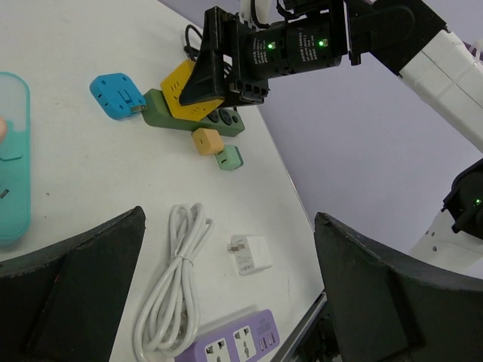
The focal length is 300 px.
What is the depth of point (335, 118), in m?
0.790
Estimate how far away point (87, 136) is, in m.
0.332
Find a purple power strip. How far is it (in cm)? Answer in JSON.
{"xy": [234, 343], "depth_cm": 33.4}
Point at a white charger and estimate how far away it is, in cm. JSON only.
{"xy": [250, 253], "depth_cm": 43.8}
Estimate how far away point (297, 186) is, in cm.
85.9
